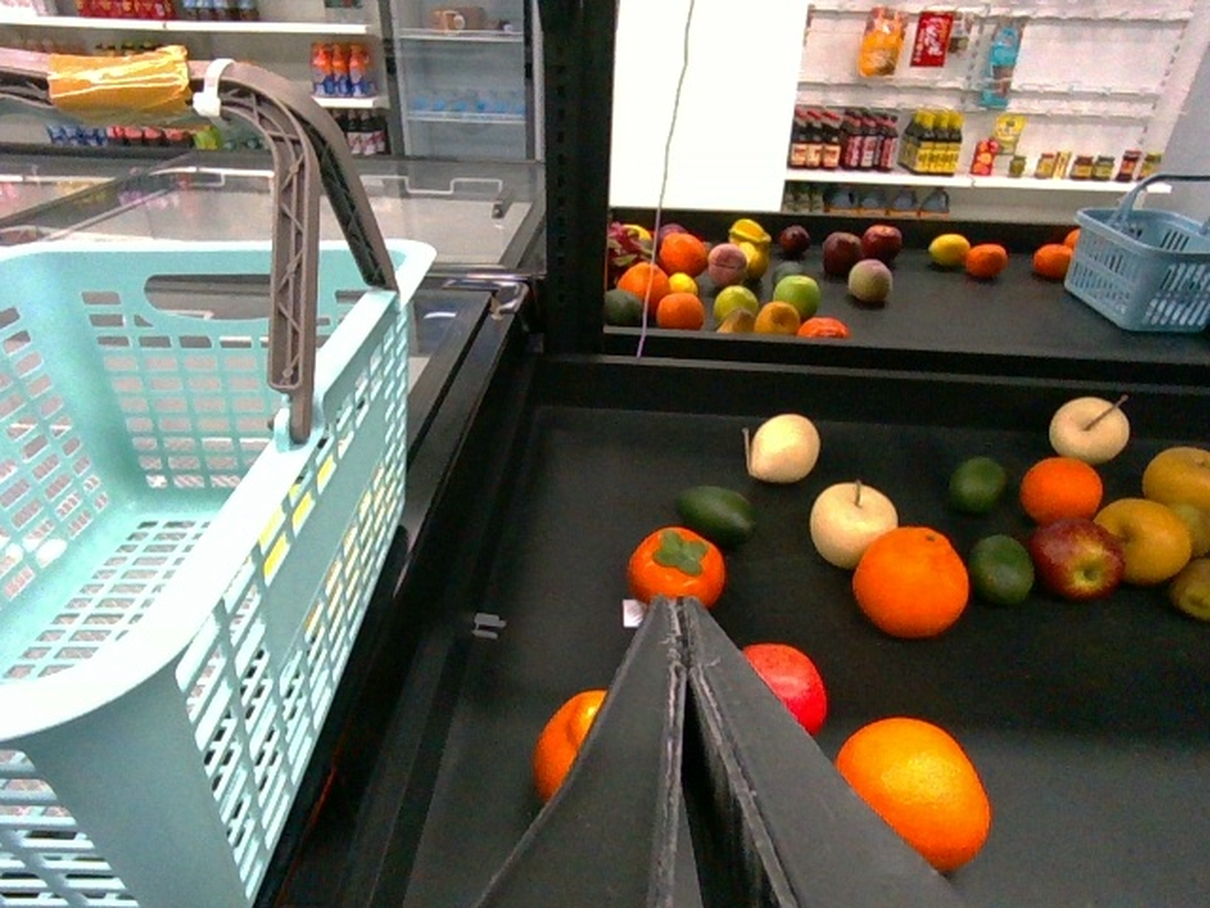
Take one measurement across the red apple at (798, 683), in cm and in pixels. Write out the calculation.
True size ≈ 6.8 cm
Endpoints: (765, 644), (827, 718)
Size in the image = √((827 − 765)² + (718 − 644)²) = 97 px
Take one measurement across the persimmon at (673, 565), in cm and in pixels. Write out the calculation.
True size ≈ 8.8 cm
Endpoints: (628, 561), (726, 570)
Size in the image = √((726 − 628)² + (570 − 561)²) = 98 px
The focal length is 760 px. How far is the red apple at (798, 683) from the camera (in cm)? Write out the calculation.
Distance = focal length × true size / size in the image = 760 × 6.8 / 97 = 53.3 cm
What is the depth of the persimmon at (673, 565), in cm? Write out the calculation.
Distance = focal length × true size / size in the image = 760 × 8.8 / 98 = 68.2 cm
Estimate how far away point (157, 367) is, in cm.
50.1
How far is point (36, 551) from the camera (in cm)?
45.7
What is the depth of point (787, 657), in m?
0.56
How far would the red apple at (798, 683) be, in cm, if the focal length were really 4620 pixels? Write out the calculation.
Distance = focal length × true size / size in the image = 4620 × 6.8 / 97 = 323.9 cm
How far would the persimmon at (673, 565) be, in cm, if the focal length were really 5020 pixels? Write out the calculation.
Distance = focal length × true size / size in the image = 5020 × 8.8 / 98 = 450.8 cm
